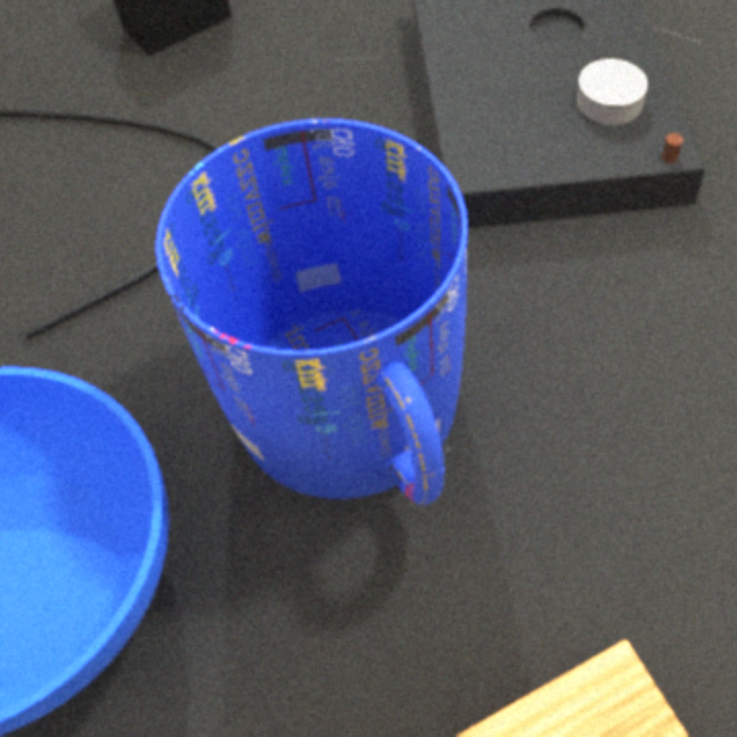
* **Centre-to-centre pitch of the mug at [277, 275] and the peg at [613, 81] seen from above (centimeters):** 19.0 cm
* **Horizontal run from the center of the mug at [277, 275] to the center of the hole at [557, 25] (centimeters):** 22.8 cm
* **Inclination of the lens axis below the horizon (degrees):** 57 deg
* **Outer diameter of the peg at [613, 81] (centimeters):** 3.1 cm
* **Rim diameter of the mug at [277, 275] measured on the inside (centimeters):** 9.4 cm
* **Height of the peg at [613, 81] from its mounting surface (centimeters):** 1.2 cm
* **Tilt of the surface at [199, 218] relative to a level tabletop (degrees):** 90 deg
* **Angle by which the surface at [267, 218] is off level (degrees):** 89 deg
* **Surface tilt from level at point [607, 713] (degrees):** 0 deg
